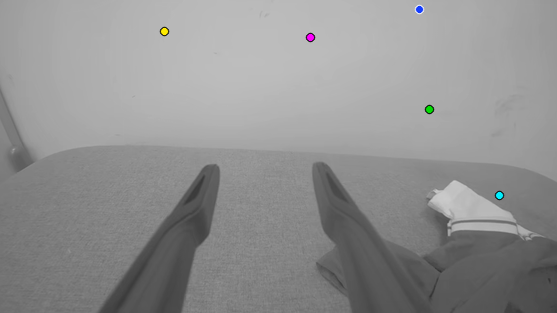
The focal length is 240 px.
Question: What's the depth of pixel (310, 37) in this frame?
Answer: about 0.548 m

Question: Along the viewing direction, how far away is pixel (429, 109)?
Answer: about 0.658 m

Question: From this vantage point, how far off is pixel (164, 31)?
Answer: about 0.519 m

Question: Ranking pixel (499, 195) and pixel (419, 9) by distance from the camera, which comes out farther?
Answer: pixel (419, 9)

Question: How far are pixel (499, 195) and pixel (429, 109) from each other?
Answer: about 0.328 m

